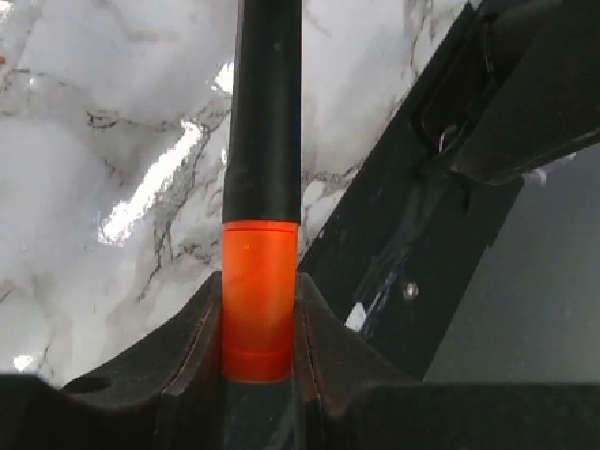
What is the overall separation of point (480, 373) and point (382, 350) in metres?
0.102

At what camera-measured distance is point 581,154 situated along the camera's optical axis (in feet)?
1.493

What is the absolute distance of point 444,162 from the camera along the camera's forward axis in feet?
1.139

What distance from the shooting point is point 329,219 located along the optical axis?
300mm

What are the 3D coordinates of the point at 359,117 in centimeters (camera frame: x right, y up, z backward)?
(3.5, 6.3, -31.2)

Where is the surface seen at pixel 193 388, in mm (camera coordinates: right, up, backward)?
(-14, -22, -71)

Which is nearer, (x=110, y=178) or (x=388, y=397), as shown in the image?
(x=388, y=397)

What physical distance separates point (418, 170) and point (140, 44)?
18.6 centimetres

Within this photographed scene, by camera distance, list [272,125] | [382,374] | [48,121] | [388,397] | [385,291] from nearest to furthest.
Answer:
[388,397] → [382,374] → [272,125] → [48,121] → [385,291]

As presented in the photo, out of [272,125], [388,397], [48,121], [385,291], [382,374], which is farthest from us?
[385,291]

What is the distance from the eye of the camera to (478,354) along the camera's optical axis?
1.235ft

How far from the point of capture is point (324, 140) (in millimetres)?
296

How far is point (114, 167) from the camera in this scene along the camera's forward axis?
22.9cm

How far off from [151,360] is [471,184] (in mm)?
321

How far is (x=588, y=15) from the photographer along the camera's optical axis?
0.138 metres

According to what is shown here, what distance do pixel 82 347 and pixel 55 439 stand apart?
0.682ft

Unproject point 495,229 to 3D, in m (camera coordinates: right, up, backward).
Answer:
(0.141, -0.003, -0.386)

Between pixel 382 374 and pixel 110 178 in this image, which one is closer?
pixel 382 374

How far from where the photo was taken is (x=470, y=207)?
0.368m

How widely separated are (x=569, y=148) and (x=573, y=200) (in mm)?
359

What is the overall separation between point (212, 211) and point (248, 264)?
0.503ft

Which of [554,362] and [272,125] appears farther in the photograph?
[554,362]

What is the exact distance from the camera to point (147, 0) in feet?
0.772
